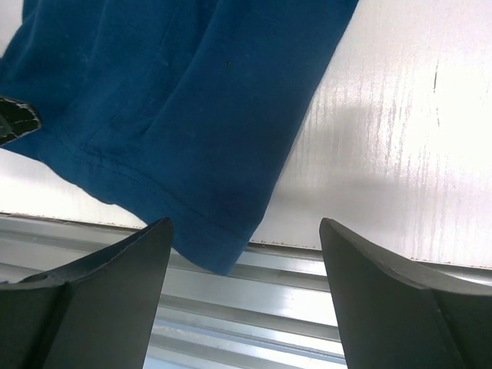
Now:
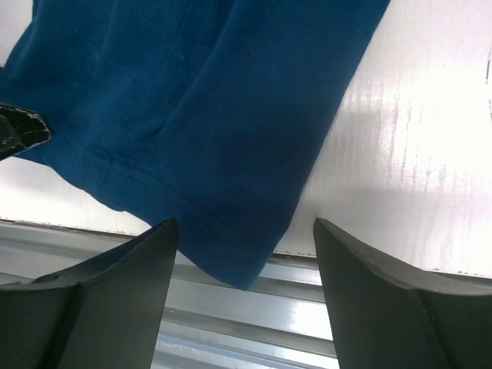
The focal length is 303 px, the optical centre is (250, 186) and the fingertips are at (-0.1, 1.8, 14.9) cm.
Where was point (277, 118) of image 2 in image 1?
[251, 120]
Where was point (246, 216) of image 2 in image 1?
[225, 209]
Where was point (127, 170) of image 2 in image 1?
[116, 166]
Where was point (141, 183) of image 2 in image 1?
[130, 178]
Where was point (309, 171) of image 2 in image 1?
[281, 167]
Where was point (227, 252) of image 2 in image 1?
[208, 242]
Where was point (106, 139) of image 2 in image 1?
[96, 138]
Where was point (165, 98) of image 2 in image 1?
[151, 100]
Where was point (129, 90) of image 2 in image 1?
[117, 92]
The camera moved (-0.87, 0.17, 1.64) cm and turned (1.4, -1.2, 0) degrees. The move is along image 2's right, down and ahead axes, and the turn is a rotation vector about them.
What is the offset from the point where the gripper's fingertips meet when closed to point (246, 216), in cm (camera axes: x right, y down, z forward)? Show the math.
In image 1: (225, 209)
Lens distortion: small
Corrected for the turn = (225, 209) rotated by (-1.4, 1.2, 0) degrees = (231, 216)
Shift in x = 231 - 246 = -15 px
Pixels from centre = 231 - 250 = -19 px
Depth = (focal length * move right - pixels from centre * move ahead) / shift = (303 * (-0.87) - (-19) * 1.64) / (-15) = (-263.61 - (-31.16)) / (-15) = -232.45 / (-15) = 15.5 cm
Right of the camera = (x - centre x) * depth / focal length = (246 - 250) * 15.5 / 303 = -0.2 cm
Down from the camera = (y - centre y) * depth / focal length = (216 - 186) * 15.5 / 303 = 1.5 cm
From the fingertips = (right, down, depth) - fingertips = (-0.2, 1.5, 15.5) - (-0.1, 1.8, 14.9) = (-0.1, -0.3, 0.6) cm
Between the fingers? maybe
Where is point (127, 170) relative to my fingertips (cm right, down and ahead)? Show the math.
In image 1: (116, 166)
Lens distortion: small
Corrected for the turn = (116, 166) rotated by (-1.4, 1.2, 0) degrees = (124, 174)
Shift in y = 174 - 170 = 4 px, too small to triangulate
Depth by eye ~ 16.8 cm
Right of the camera = (x - centre x) * depth / focal length = (127 - 250) * 16.8 / 303 = -6.8 cm
Down from the camera = (y - centre y) * depth / focal length = (170 - 186) * 16.8 / 303 = -0.9 cm
From the fingertips = (right, down, depth) - fingertips = (-6.8, -0.9, 16.8) - (-0.1, 1.8, 14.9) = (-6.7, -2.7, 1.9) cm
Between the fingers? no
